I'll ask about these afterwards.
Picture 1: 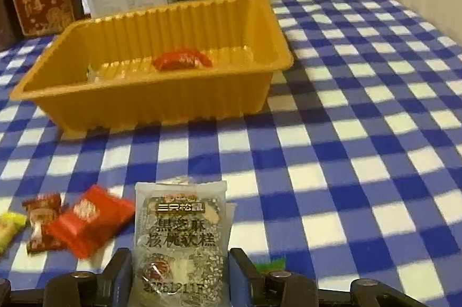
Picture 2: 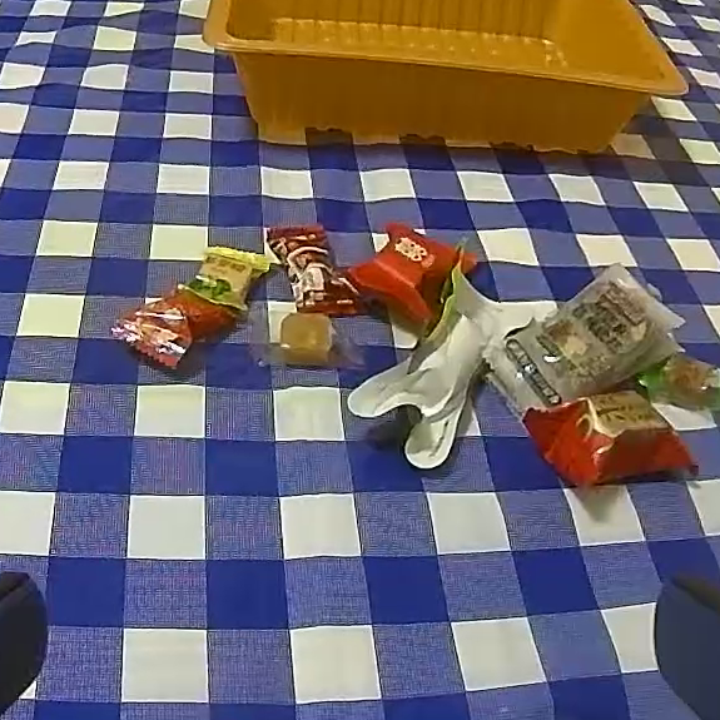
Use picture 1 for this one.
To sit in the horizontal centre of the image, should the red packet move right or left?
right
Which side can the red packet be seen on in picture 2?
right
